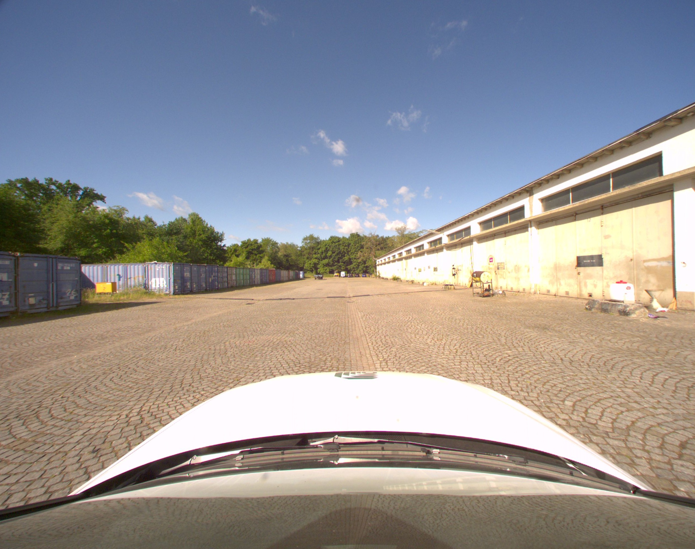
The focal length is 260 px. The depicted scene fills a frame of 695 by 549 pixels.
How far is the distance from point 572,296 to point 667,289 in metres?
3.35

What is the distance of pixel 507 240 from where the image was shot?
15821mm

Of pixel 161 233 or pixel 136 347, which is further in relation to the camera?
pixel 161 233

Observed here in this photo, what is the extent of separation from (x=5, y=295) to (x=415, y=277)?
35.1 metres

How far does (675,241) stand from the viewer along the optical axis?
7691mm

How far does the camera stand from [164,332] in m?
7.76

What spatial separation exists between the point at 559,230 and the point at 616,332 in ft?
27.3

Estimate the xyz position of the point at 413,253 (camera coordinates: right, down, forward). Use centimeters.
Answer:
(865, -271, 3684)

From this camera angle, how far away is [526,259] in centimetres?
1432

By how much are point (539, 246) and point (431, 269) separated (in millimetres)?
16945

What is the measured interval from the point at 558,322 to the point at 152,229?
73026mm

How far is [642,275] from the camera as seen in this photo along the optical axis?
8709mm

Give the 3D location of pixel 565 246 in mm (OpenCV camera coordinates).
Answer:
(9580, -1171, 11702)

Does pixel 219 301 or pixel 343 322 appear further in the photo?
pixel 219 301

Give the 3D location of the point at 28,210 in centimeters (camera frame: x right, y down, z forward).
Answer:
(-3530, -674, 2834)

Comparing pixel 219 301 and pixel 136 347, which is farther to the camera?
pixel 219 301

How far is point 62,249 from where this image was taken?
122ft

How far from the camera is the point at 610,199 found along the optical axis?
31.4 feet

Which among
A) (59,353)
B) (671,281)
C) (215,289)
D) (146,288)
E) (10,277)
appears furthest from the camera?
(215,289)

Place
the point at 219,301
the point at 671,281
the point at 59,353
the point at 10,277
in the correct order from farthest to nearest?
1. the point at 219,301
2. the point at 10,277
3. the point at 671,281
4. the point at 59,353

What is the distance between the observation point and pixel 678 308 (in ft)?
24.9

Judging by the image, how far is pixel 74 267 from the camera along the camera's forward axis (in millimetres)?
12744

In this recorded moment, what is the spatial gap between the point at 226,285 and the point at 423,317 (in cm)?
2708
